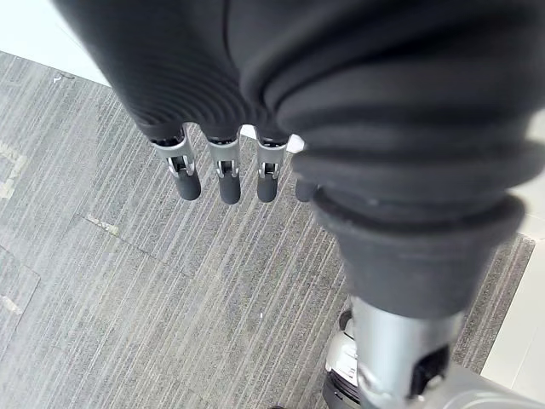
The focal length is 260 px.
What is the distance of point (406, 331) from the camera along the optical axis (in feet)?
0.291

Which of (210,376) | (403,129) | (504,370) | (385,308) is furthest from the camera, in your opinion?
(210,376)

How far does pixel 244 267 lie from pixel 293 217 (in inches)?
5.93

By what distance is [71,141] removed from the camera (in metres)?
0.691

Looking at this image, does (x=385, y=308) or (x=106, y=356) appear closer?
(x=385, y=308)

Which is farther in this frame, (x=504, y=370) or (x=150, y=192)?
(x=150, y=192)

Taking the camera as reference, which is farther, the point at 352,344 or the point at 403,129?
the point at 352,344

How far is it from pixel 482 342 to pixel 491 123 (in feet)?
2.078

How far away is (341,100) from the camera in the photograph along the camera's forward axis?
0.200ft

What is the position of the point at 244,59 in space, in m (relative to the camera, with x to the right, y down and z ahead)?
(-0.009, -0.039, 0.066)

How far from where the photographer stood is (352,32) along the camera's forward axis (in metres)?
0.053

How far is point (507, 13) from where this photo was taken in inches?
1.90

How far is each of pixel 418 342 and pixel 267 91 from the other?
3.81 inches

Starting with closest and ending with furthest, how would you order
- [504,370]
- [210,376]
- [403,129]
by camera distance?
[403,129] < [504,370] < [210,376]

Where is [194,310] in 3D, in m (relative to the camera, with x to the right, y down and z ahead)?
(-0.189, 0.218, 0.572)

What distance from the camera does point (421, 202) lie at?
0.066 meters

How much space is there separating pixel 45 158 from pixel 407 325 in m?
0.936

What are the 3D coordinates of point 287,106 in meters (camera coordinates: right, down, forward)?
(0.002, -0.029, 0.070)

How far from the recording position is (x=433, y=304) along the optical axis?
0.266 ft

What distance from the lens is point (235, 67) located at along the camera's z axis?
0.070 metres

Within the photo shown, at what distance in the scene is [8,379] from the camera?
653mm

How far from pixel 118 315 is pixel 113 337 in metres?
0.052

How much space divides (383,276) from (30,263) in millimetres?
917
